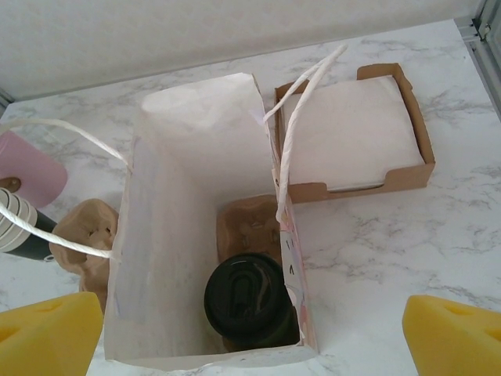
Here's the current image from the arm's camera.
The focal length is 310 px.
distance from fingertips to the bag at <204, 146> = 0.256 m
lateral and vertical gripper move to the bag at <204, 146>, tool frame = left 0.052 m / down 0.023 m
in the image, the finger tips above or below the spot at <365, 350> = above
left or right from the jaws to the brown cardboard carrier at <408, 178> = right
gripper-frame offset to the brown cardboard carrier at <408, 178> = right 0.215 m / down 0.090 m / forward 0.327 m
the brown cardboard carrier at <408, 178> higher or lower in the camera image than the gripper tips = higher
